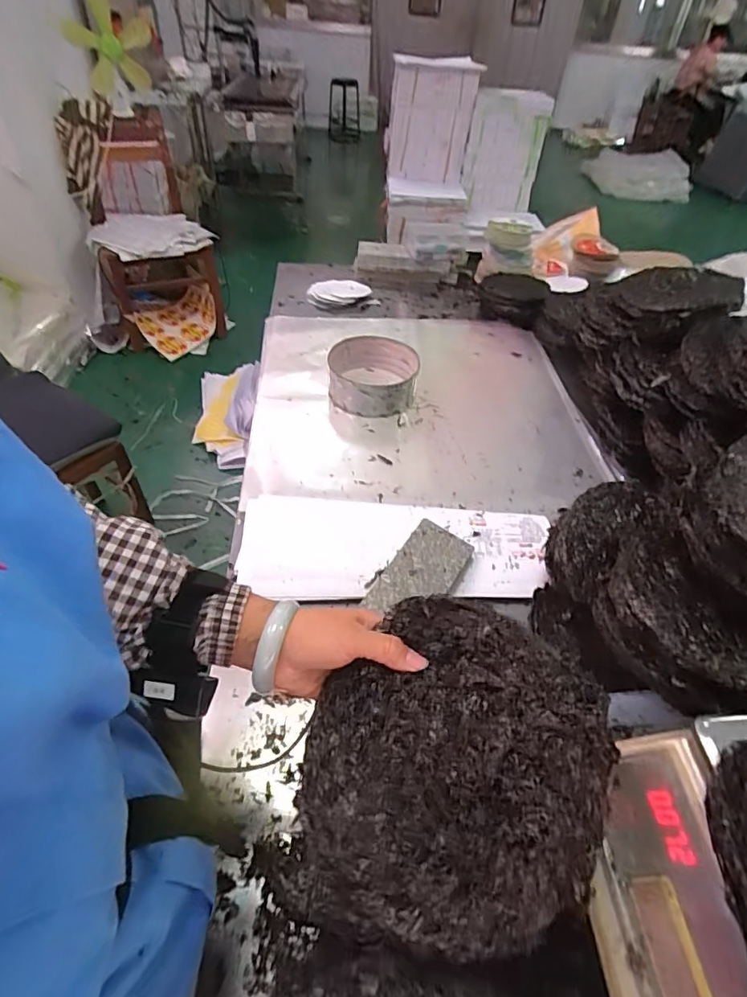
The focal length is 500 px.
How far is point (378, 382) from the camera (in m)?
1.08
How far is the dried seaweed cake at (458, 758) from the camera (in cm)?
33.7
